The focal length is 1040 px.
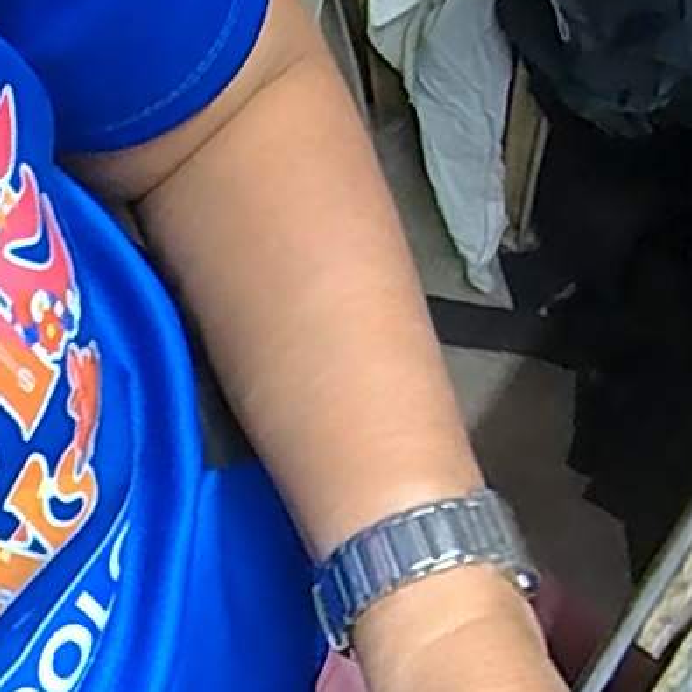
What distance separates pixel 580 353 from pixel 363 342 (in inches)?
36.21

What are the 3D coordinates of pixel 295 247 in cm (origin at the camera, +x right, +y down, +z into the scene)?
(-1.4, -2.8, 29.1)

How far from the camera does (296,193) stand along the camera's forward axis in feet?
0.97

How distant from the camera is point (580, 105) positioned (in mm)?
870

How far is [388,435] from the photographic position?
0.876 feet

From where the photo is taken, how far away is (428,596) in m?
0.24

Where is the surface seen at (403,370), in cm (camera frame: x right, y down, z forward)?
(1.5, 0.6, 28.1)

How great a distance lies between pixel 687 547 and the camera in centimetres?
36.4

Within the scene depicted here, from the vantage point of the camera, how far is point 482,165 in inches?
43.50

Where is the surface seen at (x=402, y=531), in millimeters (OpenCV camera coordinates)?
(13, 44, 252)

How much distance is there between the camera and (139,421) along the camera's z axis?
27.4 cm

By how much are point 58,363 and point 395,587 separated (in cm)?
9.5

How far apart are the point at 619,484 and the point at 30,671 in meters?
0.96

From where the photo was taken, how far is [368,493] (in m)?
0.26

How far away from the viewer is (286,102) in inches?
12.23
